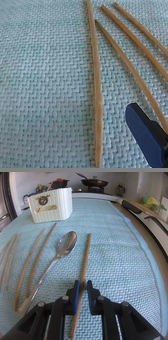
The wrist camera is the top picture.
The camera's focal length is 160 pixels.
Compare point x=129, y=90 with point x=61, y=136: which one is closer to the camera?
Point x=61, y=136
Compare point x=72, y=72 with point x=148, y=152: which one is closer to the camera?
Point x=148, y=152
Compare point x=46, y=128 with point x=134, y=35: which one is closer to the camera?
Point x=46, y=128
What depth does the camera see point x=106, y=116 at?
14.2 centimeters
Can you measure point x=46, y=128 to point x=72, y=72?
6.4 centimeters
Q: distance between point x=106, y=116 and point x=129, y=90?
3.7 centimeters
